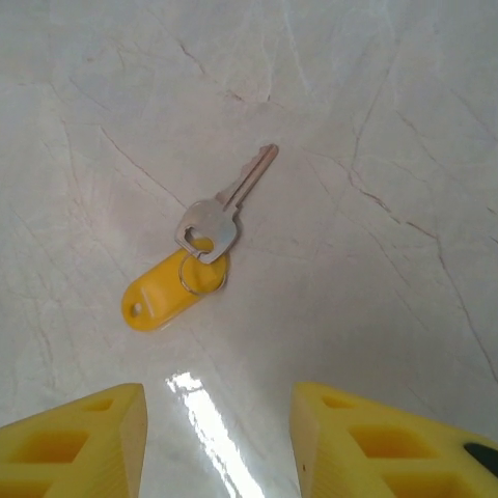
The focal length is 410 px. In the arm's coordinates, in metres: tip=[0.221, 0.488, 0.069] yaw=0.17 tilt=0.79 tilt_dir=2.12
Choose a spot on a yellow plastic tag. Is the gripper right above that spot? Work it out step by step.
Yellow plastic tag: pixel (166, 293)
Spot straight below the gripper: (270, 388)
Gap right in the image: about -0.039 m
Gap up in the image: about 0.035 m
Image right, in the arm's axes = (cos(yaw), sin(yaw)) = (cos(0.17), sin(0.17)) = (0.986, 0.169)
Image up, in the arm's axes = (-sin(yaw), cos(yaw)) = (-0.169, 0.986)
Move = gap right * image right + gap up * image up = -0.039 * (0.986, 0.169) + 0.035 * (-0.169, 0.986) = (-0.044, 0.028) m
Target = tip + move = (0.221, 0.488) + (-0.044, 0.028) = (0.177, 0.516) m
Distance to move = sqrt((-0.044)^2 + 0.028^2) = 0.052 m
Lined up (within 0.02 m)? 0.052 >= 0.02, so no
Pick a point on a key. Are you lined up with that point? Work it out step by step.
Key: pixel (236, 198)
Spot straight below the gripper: (270, 388)
Gap right in the image: about -0.009 m
Gap up in the image: about 0.070 m
Image right, in the arm's axes = (cos(yaw), sin(yaw)) = (cos(0.17), sin(0.17)) = (0.986, 0.169)
Image up, in the arm's axes = (-sin(yaw), cos(yaw)) = (-0.169, 0.986)
Move = gap right * image right + gap up * image up = -0.009 * (0.986, 0.169) + 0.070 * (-0.169, 0.986) = (-0.021, 0.067) m
Target = tip + move = (0.221, 0.488) + (-0.021, 0.067) = (0.200, 0.555) m
Distance to move = sqrt((-0.021)^2 + 0.067^2) = 0.070 m
Lined up (within 0.02 m)? 0.070 >= 0.02, so no
